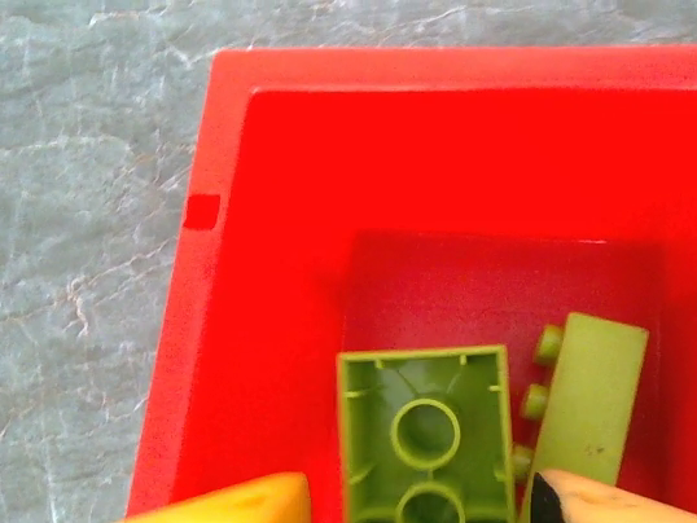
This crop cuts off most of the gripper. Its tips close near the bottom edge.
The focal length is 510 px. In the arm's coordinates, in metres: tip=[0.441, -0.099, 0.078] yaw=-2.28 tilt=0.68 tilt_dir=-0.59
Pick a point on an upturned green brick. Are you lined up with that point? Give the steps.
Upturned green brick: at (424, 427)
Where the gripper would land, going straight down: (414, 500)
Error right in the picture ≈ 0.002 m
Error up in the picture ≈ 0.013 m
Picture right, in the arm's axes = (cos(yaw), sin(yaw)) = (cos(-2.28), sin(-2.28)) = (-0.651, -0.759)
Picture up, in the arm's axes = (-sin(yaw), cos(yaw)) = (0.759, -0.651)
Move = error right × picture right + error up × picture up = 0.002 × (-0.651, -0.759) + 0.013 × (0.759, -0.651) = (0.009, -0.010) m
Target = tip + move = (0.441, -0.099) + (0.009, -0.010) = (0.450, -0.109) m
Length of the move = √(0.009² + (-0.010)²) = 0.013 m
Lined up (within 0.02 m)? 0.013 < 0.02, so yes
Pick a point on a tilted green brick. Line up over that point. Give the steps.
Tilted green brick: at (594, 395)
Where the gripper would land, going straight down: (414, 500)
Error right in the picture ≈ 0.042 m
Error up in the picture ≈ 0.020 m
Picture right, in the arm's axes = (cos(yaw), sin(yaw)) = (cos(-2.28), sin(-2.28)) = (-0.651, -0.759)
Picture up, in the arm's axes = (-sin(yaw), cos(yaw)) = (0.759, -0.651)
Move = error right × picture right + error up × picture up = 0.042 × (-0.651, -0.759) + 0.020 × (0.759, -0.651) = (-0.012, -0.045) m
Target = tip + move = (0.441, -0.099) + (-0.012, -0.045) = (0.429, -0.144) m
Length of the move = √((-0.012)² + (-0.045)²) = 0.047 m
Lined up before moving (within 0.02 m)? 0.047 ≥ 0.02, so no
